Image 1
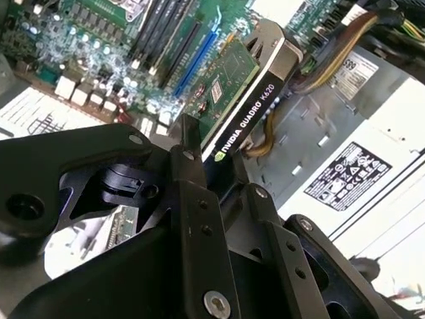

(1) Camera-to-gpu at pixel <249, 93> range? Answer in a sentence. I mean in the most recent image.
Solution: It's 13.5cm away.
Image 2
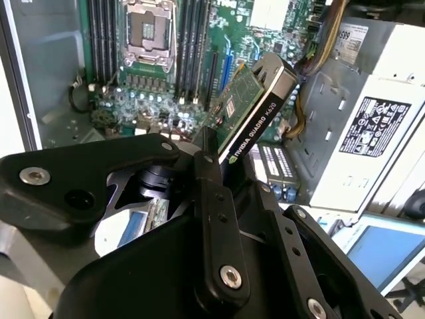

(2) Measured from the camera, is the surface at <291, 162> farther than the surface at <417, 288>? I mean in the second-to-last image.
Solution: No.
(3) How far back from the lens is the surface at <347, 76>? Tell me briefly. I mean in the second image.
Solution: Close to 28.5cm.
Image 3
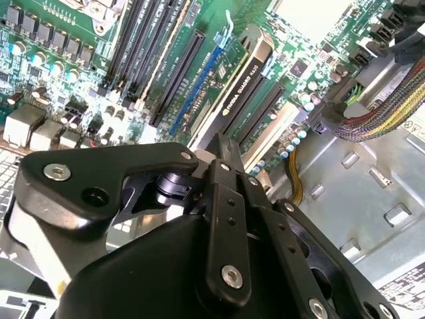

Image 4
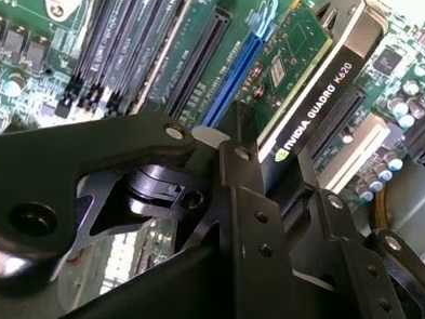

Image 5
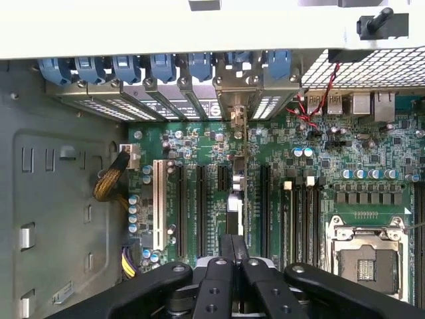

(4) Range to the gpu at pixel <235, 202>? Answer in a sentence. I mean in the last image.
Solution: Its depth is about 19.5cm.
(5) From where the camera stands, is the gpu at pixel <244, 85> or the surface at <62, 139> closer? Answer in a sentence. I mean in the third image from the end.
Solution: The gpu at pixel <244, 85> is in front.
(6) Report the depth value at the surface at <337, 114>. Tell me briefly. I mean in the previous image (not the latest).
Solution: Approximately 22.2cm.
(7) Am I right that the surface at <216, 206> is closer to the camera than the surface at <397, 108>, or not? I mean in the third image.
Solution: Yes.
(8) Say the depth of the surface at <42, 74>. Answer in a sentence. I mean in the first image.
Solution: Its depth is about 38.3cm.
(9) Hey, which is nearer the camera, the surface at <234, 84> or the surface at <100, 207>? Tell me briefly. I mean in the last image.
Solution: Going with the surface at <234, 84>.
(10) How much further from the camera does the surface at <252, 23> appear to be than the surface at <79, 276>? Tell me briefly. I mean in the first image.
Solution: Just about 30.9cm.
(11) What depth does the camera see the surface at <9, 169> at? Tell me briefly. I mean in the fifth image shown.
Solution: About 13.2cm from the camera.
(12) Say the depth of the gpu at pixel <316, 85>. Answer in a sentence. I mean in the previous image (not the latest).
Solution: It's about 11.8cm away.
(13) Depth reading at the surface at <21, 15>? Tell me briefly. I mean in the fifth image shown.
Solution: 11.0cm, roughly.
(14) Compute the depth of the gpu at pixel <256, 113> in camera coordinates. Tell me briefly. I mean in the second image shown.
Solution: Looks like 12.5cm.
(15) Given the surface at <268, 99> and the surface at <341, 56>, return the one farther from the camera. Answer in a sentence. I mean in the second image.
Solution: I think the surface at <341, 56>.
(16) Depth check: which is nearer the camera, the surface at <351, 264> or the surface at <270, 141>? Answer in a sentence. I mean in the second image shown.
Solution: The surface at <351, 264> is in front.
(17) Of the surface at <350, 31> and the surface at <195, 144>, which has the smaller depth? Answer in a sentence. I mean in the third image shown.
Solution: The surface at <195, 144> is in front.
